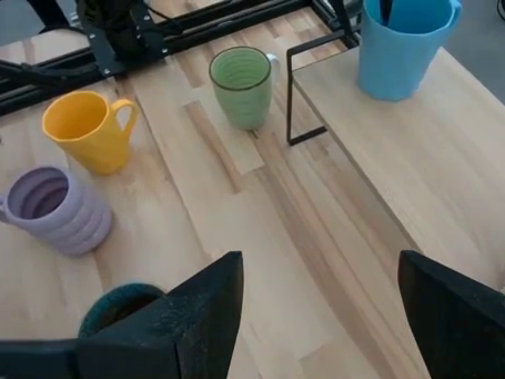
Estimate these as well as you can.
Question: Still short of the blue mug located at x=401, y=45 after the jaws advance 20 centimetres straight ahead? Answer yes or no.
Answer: Yes.

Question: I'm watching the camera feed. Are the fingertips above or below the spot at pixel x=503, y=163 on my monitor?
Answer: In the image, the fingertips are below the spot at pixel x=503, y=163.

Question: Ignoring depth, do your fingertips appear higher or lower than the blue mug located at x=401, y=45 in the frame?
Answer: In the frame, the fingertips appear lower than the blue mug located at x=401, y=45.

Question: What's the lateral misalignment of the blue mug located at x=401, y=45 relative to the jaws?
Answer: Roughly 4 inches to the right.

